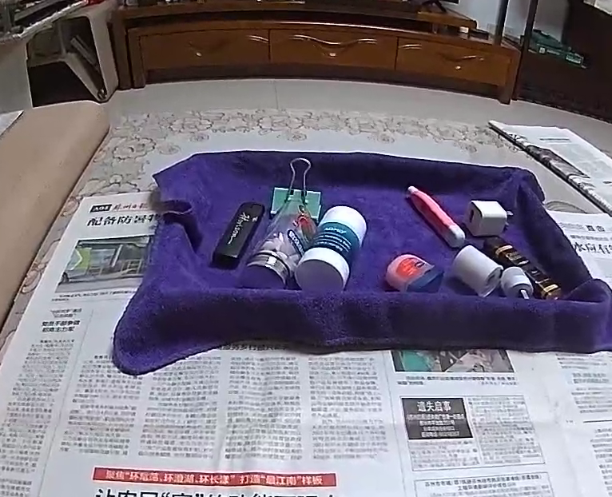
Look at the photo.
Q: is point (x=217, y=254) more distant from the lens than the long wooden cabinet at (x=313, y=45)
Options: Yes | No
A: No
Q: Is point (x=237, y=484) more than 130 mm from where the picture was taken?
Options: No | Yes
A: Yes
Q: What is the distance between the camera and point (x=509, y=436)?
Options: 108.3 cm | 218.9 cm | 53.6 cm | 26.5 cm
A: 26.5 cm
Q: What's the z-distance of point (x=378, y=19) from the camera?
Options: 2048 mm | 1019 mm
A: 2048 mm
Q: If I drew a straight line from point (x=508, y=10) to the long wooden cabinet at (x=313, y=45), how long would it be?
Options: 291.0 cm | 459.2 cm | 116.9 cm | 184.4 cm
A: 116.9 cm
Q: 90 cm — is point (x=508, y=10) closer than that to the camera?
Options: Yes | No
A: No
